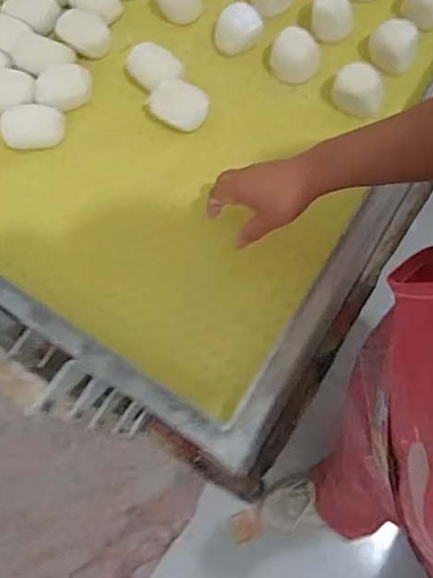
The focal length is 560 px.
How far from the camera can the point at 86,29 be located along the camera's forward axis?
0.754 meters

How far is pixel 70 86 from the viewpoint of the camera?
719 millimetres

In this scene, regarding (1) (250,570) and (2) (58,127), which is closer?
(2) (58,127)

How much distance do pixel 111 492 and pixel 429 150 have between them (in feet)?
3.865

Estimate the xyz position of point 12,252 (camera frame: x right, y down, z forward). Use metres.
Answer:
(-0.241, -0.047, 0.681)

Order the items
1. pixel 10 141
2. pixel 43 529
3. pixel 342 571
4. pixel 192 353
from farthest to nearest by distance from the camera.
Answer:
pixel 342 571 > pixel 43 529 > pixel 10 141 > pixel 192 353

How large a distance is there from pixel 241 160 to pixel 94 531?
101.2 centimetres

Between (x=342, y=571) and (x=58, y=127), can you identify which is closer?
(x=58, y=127)

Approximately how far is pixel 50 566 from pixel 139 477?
251 mm

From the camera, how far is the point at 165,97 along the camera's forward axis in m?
0.683

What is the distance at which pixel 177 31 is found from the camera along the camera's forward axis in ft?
2.512

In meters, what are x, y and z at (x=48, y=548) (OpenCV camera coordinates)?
(-0.368, 0.561, 1.370)

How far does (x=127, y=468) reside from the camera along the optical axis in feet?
4.583

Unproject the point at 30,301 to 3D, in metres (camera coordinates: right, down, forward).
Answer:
(-0.197, 0.010, 0.619)

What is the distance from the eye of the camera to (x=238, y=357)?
0.634 metres

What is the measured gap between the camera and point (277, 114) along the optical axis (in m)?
0.722

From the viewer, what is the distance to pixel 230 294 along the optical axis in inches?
25.83

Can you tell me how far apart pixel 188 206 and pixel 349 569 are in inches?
49.54

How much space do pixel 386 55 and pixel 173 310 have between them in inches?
16.95

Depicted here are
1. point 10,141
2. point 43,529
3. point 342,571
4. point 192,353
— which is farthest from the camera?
point 342,571

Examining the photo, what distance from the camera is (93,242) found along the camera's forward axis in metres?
0.691

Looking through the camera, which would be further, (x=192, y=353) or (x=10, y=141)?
(x=10, y=141)

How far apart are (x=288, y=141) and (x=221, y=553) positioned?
1216mm
